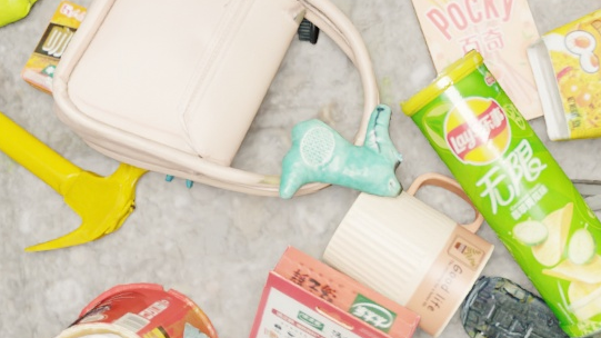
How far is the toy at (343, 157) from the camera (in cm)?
74.9
